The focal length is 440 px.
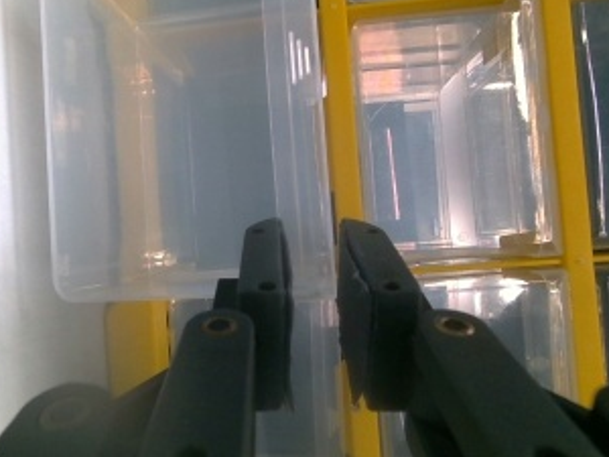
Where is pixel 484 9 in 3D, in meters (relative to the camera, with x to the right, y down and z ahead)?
(0.082, -0.101, 0.208)

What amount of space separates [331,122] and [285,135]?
0.386 ft

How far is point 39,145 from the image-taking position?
156 millimetres

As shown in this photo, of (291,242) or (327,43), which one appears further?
(327,43)

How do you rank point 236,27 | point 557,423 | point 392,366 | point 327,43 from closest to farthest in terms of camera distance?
point 557,423 → point 392,366 → point 236,27 → point 327,43

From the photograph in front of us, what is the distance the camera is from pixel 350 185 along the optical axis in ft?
0.655

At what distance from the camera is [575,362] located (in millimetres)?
192

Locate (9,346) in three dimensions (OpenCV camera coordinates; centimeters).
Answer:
(-9.4, 3.8, 13.4)

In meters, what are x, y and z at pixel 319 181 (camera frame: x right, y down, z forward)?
(0.003, -0.009, 0.088)

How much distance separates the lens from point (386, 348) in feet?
0.258

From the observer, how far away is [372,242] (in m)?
0.097

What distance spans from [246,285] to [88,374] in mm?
135

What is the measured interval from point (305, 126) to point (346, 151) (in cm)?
11.5

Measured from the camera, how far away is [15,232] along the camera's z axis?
138mm

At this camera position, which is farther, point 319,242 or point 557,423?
point 319,242

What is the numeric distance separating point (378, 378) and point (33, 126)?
0.483 ft

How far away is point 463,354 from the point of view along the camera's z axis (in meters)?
0.066

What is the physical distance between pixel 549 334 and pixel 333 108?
0.138 metres

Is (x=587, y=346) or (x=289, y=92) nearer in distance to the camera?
(x=289, y=92)

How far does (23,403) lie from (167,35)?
14.7 cm

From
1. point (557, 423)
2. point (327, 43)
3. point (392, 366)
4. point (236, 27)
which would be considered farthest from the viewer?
point (327, 43)

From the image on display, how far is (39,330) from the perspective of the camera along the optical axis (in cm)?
14.9

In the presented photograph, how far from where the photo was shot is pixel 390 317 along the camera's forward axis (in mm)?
77
